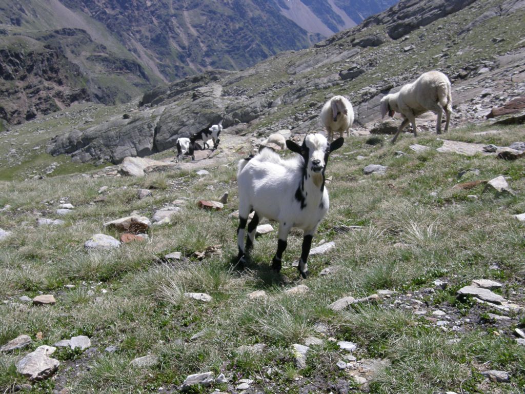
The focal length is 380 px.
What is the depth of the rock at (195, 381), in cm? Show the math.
Opposite edges: (182, 383), (214, 377)
Physical size: about 26.6 cm
Apparent size = sqrt((214 - 182)^2 + (383 - 377)^2) = 33 px
Distance from the camera = focal length * physical size / apparent size = 380 * 26.6 / 33 = 306.3 cm
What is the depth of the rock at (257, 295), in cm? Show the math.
Opposite edges: (248, 296), (265, 293)
Physical size: about 22.1 cm
Apparent size = sqrt((265 - 248)^2 + (296 - 293)^2) = 17 px
Distance from the camera = focal length * physical size / apparent size = 380 * 22.1 / 17 = 494.0 cm
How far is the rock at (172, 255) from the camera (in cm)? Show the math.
Opposite edges: (164, 256), (182, 256)
Physical size: about 30.0 cm
Apparent size = 182 - 164 = 18 px
Distance from the camera = focal length * physical size / apparent size = 380 * 30.0 / 18 = 633.3 cm
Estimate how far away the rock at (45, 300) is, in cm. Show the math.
Opposite edges: (32, 299), (55, 299)
Physical size: about 30.7 cm
Apparent size = 55 - 32 = 23 px
Distance from the camera = focal length * physical size / apparent size = 380 * 30.7 / 23 = 507.2 cm
